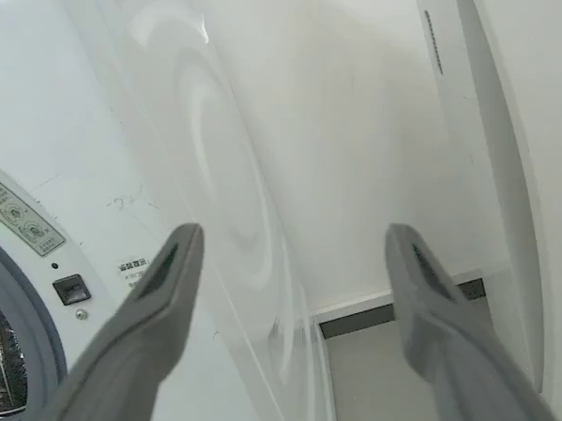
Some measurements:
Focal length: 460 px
[request] Where along the depth axis is the spot at 312,157, counting from the camera?
a. 15.3 inches b. 33.1 inches c. 7.0 inches
[reply] b. 33.1 inches
[request] Where along the depth axis is the spot at 554,13, counting from the camera?
a. 8.6 inches b. 15.9 inches
[reply] b. 15.9 inches
[request] Where along the depth axis is the spot at 430,138, counting from the camera?
a. 32.3 inches b. 51.9 inches c. 83.6 inches d. 20.0 inches
[reply] a. 32.3 inches
[request] Where along the depth axis is the spot at 258,20, counting from the camera?
a. 30.2 inches b. 62.2 inches
[reply] a. 30.2 inches
